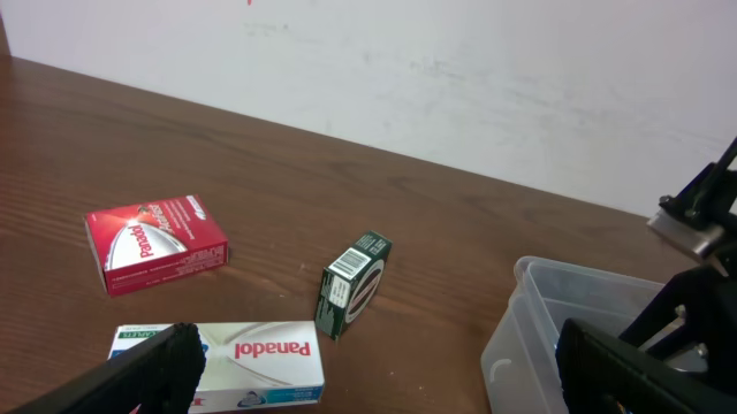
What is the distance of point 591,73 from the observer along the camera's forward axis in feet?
1.749

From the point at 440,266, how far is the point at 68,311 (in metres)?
0.317

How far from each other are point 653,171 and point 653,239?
0.113m

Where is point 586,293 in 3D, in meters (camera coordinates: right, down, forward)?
(0.155, 0.062, 0.267)

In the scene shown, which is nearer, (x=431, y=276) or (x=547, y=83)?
(x=431, y=276)

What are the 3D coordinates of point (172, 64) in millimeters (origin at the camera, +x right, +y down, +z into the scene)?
(-301, -216, 560)

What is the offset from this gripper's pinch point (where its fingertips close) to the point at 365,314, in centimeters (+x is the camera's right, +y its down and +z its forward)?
(-0.4, 5.7, 22.3)

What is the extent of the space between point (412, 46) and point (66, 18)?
50.1 cm

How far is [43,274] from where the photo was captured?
273 millimetres

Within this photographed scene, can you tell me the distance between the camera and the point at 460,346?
1.028ft

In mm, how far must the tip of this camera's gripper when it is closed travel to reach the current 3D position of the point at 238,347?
170

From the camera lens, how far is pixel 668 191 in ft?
2.048

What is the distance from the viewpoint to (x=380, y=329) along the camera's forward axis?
0.308 m

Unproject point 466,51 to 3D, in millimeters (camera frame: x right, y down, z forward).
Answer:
(135, -222, 527)

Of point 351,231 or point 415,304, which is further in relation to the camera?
point 351,231

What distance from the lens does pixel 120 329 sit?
225 mm

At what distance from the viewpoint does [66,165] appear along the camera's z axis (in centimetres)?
38.5

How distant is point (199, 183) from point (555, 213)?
503 mm

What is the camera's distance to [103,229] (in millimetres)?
283

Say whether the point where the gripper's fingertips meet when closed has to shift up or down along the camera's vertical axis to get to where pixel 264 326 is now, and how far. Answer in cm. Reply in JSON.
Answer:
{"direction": "down", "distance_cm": 4.7}

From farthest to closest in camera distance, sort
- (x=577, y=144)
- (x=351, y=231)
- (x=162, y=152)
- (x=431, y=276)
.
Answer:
(x=577, y=144) → (x=162, y=152) → (x=351, y=231) → (x=431, y=276)

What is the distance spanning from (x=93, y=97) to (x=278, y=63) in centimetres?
26.3

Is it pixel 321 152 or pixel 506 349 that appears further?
pixel 321 152

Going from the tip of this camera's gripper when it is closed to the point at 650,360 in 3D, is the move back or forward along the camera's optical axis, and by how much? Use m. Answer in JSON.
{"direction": "back", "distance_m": 0.025}

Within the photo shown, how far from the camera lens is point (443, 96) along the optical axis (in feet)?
1.844

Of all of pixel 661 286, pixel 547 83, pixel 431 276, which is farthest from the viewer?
pixel 547 83

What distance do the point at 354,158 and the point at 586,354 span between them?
19.58 inches
